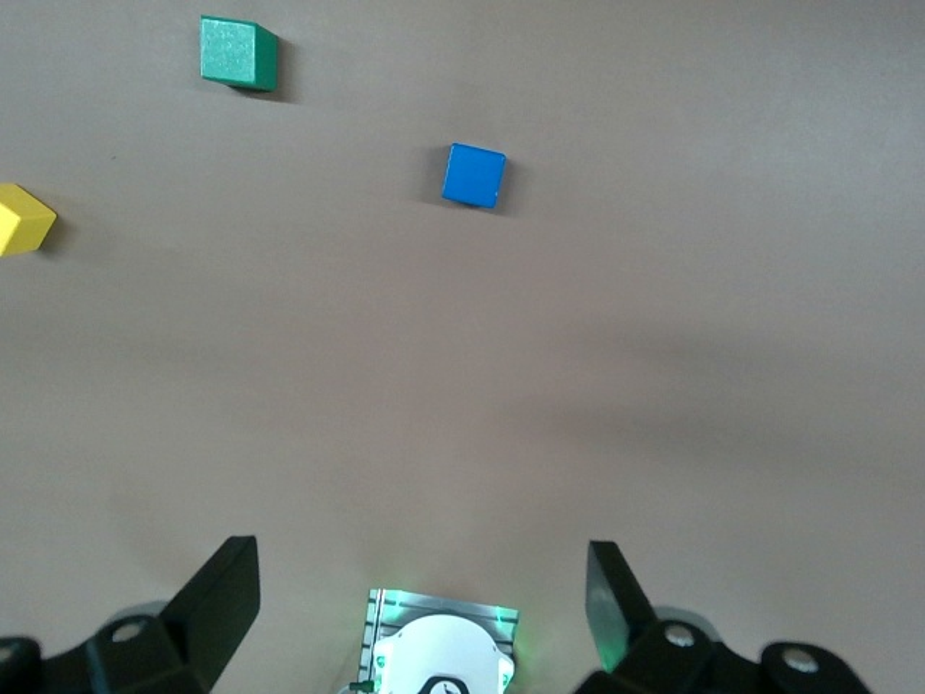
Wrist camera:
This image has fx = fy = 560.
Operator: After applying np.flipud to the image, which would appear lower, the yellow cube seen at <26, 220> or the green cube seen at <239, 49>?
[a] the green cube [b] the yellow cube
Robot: a
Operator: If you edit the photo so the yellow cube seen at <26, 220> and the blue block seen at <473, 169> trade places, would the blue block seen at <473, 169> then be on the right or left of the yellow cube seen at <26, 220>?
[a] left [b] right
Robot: a
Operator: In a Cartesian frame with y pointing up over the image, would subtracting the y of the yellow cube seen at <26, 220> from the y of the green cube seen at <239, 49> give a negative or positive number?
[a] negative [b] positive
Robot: b
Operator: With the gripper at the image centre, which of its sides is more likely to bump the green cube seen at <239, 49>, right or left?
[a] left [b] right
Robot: a
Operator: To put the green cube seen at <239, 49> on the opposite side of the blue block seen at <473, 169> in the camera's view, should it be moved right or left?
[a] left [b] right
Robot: b
